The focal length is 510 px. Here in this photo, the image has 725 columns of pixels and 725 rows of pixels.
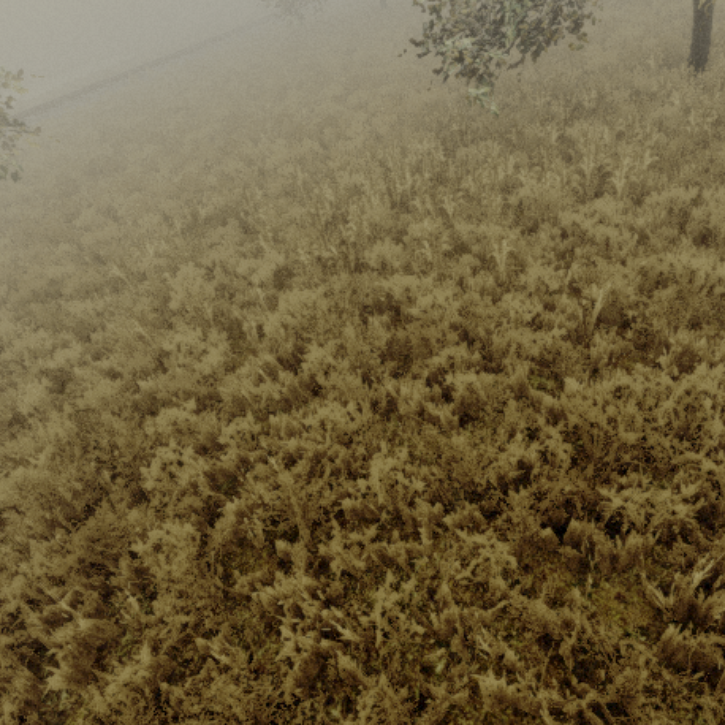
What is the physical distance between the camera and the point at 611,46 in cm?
1282

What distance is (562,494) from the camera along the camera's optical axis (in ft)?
11.6

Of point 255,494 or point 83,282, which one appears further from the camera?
point 83,282

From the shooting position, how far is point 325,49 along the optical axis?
23.5m

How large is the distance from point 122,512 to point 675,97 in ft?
36.1

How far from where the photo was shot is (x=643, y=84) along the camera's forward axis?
9.60 meters

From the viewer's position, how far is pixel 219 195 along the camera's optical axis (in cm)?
983

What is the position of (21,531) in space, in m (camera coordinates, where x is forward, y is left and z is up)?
(4.89, 3.19, -1.60)

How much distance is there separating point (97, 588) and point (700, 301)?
20.8 ft

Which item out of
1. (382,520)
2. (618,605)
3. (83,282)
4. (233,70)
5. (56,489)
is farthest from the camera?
(233,70)

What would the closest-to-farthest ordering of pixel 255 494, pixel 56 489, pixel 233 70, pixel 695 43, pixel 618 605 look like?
1. pixel 618 605
2. pixel 255 494
3. pixel 56 489
4. pixel 695 43
5. pixel 233 70

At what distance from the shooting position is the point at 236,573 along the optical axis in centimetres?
402

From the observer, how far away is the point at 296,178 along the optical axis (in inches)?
393

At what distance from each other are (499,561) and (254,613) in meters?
1.94

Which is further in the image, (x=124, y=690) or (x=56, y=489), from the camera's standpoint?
(x=56, y=489)

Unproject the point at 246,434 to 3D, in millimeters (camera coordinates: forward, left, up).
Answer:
(5125, 1151, -733)

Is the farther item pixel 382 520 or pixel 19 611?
pixel 19 611

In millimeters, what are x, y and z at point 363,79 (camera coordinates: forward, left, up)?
(17203, -78, 9363)

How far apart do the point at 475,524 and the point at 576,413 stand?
3.91 feet

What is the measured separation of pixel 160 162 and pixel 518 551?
1403 centimetres

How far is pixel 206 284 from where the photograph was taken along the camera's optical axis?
7029 mm

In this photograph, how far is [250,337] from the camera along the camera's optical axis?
6.78 m
